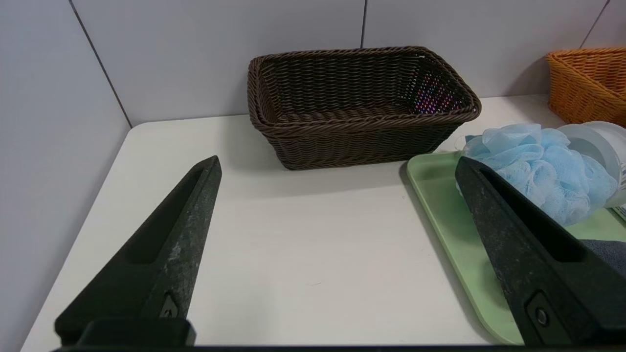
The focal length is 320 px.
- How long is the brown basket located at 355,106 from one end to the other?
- Taking its longest dimension, the brown basket located at 355,106 measures about 11.5 inches.
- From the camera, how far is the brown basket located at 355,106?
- Looking through the camera, the brown basket located at 355,106 is about 22.1 inches away.
